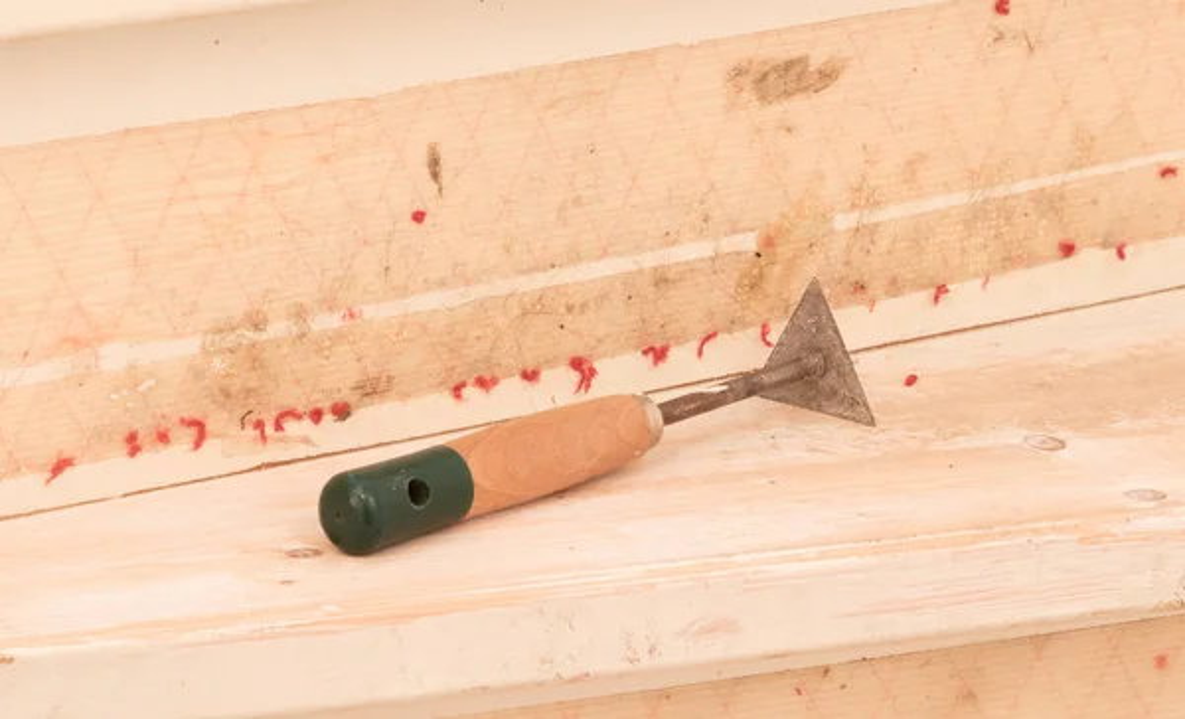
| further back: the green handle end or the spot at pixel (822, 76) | The spot at pixel (822, 76) |
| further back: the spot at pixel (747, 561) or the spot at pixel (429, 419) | The spot at pixel (429, 419) |
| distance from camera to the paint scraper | 1004 mm |
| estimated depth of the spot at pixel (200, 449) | 1074 mm |
